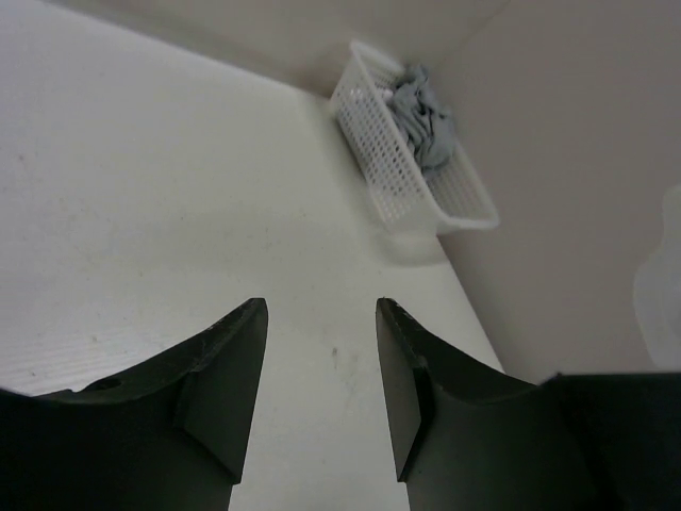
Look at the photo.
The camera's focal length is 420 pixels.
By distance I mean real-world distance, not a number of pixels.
Let me check the distance from the spot at (x=237, y=221) to the spot at (x=136, y=339).
Answer:
175 mm
How far is it from the spot at (x=159, y=447) over to the spot at (x=643, y=291)?
Answer:
748 mm
Distance from camera to the spot at (x=237, y=221): does it exceed 300 mm? Yes or no?
Answer:
Yes
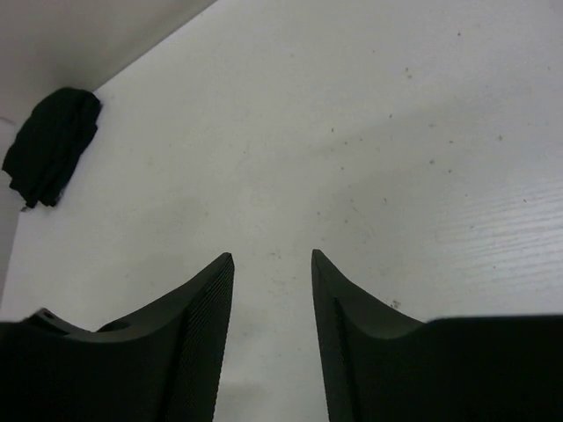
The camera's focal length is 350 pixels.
Let me check the distance from the spot at (x=282, y=395) to the spot at (x=152, y=397).
Answer:
242 mm
How far is it from the spot at (x=500, y=78) over to the spot at (x=192, y=167)?
Answer:
314 mm
Distance from camera to the spot at (x=213, y=352): does it exceed 80 mm? Yes or no?
Answer:
Yes
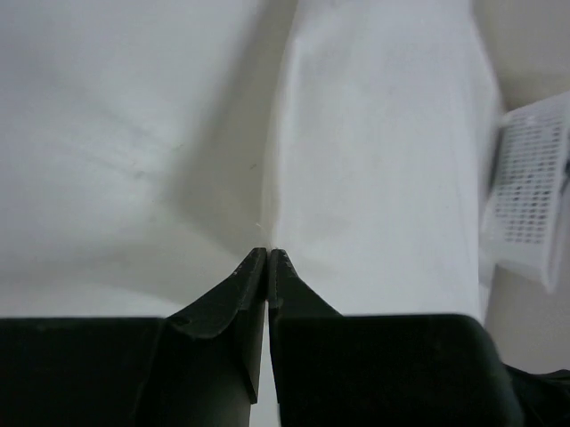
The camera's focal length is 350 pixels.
Let me check the distance from the spot at (x=388, y=225) to the spot at (x=540, y=128).
Answer:
457 mm
How far is it from the spot at (x=431, y=227) over to the spot at (x=264, y=143)?
Answer:
286 mm
Distance from camera to the spot at (x=431, y=227): does it exceed 200 mm? Yes or no?
Answer:
Yes
